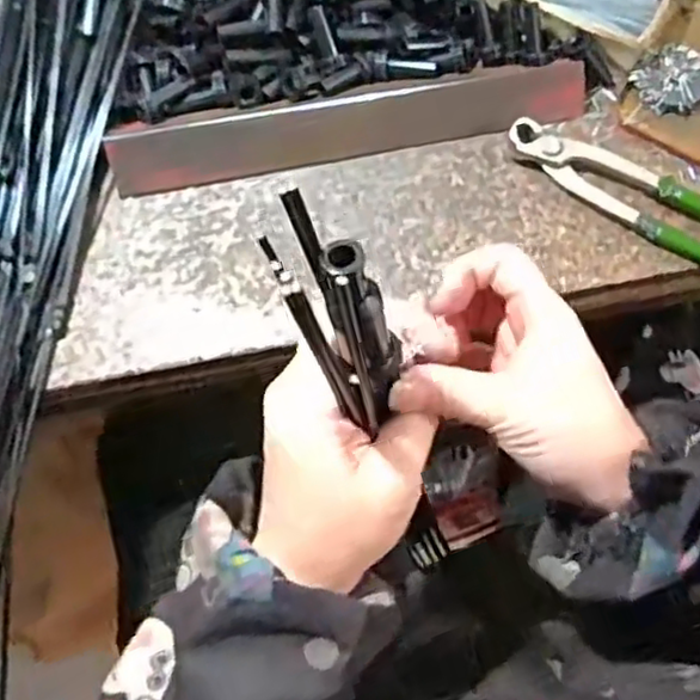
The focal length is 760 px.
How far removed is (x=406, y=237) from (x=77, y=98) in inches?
8.24

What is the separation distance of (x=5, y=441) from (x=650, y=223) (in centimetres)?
37.5

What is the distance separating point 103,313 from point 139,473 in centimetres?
26.7

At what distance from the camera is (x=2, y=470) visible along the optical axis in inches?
17.14

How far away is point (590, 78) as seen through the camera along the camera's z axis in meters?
0.463

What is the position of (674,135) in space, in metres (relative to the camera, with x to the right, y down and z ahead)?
(0.210, -0.139, 0.447)

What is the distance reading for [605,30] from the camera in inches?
17.25

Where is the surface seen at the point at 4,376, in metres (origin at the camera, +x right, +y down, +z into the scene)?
(-0.176, 0.009, 0.438)

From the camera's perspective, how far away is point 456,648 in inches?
16.51

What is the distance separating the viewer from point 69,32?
1.513 feet

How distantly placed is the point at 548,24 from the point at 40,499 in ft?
2.720

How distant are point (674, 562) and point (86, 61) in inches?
16.35

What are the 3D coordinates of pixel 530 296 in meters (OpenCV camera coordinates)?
(0.077, -0.024, 0.307)

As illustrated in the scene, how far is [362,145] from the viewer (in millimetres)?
460

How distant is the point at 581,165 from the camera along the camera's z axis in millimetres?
441

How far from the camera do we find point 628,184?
43.8 centimetres

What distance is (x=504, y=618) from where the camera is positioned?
42.6 centimetres
